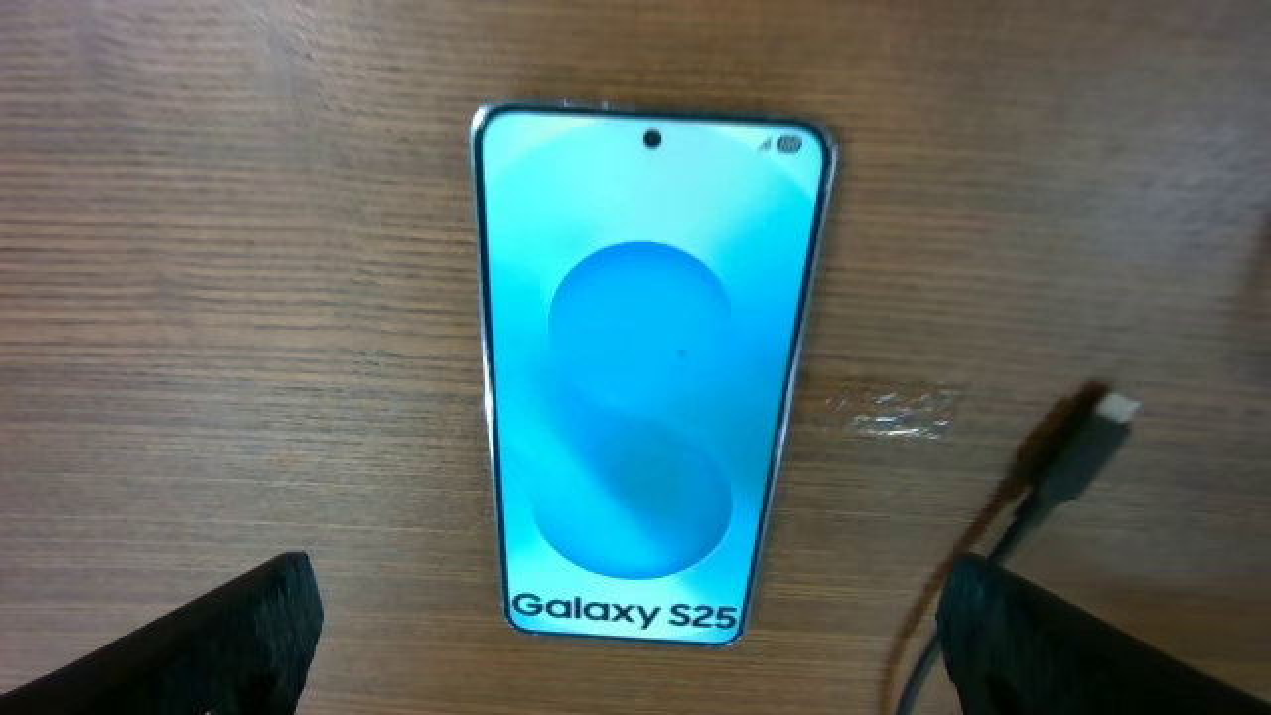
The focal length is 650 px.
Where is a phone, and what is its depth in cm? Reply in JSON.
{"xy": [650, 211], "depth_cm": 13.1}
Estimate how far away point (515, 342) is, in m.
0.144
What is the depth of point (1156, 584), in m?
0.188
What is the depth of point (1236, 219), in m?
0.139
